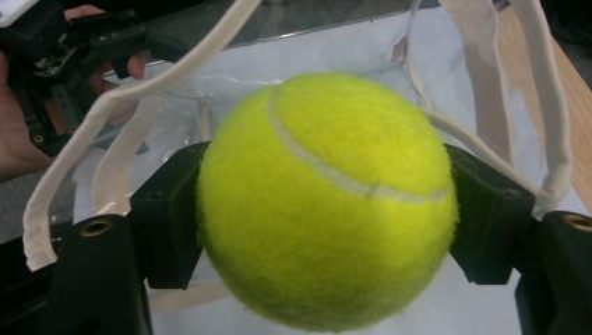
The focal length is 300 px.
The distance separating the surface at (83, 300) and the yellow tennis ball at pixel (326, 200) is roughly 47 millimeters.
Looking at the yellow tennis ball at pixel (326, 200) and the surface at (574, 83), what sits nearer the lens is the yellow tennis ball at pixel (326, 200).
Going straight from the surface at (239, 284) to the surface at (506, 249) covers 67 millimeters.
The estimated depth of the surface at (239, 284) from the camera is 73 millimeters.
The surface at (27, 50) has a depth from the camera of 223 millimeters.
